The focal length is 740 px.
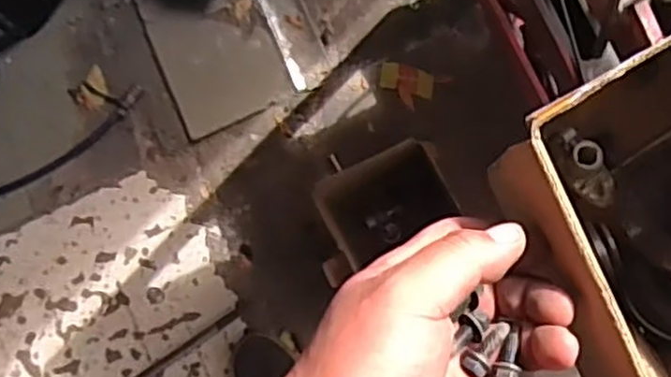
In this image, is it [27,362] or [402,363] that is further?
[27,362]

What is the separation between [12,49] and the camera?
1443 millimetres

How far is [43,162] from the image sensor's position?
1.42 meters

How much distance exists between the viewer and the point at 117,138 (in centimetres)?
141.5

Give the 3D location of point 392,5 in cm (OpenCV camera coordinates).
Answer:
(10.8, -34.2, 136.9)

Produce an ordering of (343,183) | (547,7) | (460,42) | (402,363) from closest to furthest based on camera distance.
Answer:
(402,363)
(547,7)
(343,183)
(460,42)

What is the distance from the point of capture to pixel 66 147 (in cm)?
141.8

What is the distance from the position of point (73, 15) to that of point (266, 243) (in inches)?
21.78

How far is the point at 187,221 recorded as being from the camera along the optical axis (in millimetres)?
1388

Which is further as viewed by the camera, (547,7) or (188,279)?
(188,279)

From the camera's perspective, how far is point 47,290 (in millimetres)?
1413

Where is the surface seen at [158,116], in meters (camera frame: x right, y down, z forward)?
(-0.309, -0.133, 1.416)

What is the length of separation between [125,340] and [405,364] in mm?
1173

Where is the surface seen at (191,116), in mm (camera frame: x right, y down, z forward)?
(-252, -133, 1408)

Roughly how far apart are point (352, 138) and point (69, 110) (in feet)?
1.66

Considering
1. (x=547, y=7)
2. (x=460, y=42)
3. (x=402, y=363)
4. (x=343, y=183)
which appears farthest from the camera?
(x=460, y=42)

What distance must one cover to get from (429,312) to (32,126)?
4.167 ft

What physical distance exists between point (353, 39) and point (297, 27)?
4.18 inches

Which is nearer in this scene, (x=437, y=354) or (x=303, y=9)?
(x=437, y=354)

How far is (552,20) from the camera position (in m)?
0.83

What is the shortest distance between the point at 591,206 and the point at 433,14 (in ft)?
3.04

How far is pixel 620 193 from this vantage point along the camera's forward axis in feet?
1.58

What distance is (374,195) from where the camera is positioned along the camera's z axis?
4.114 feet
